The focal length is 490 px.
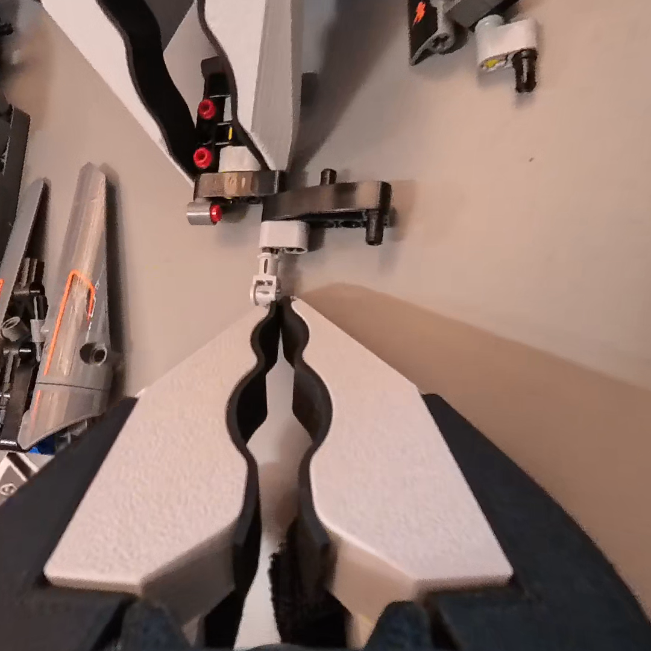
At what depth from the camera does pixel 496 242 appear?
0.139 m

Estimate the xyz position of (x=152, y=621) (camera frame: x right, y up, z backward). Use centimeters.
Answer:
(-2.1, -3.5, -5.4)

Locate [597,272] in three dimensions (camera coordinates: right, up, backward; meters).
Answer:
(0.067, 0.013, -0.130)

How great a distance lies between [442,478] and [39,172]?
0.676ft

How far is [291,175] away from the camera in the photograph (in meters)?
0.162

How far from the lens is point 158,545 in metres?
0.064

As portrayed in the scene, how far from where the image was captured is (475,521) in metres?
0.071

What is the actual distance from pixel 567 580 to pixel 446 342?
3.12 inches

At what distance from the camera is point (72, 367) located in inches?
6.22

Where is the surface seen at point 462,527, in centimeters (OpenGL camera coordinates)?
(1.9, -2.9, -7.0)

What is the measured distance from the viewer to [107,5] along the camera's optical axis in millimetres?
124

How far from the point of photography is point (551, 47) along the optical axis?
0.143 metres

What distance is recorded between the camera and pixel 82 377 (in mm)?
158

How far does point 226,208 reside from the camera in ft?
0.549
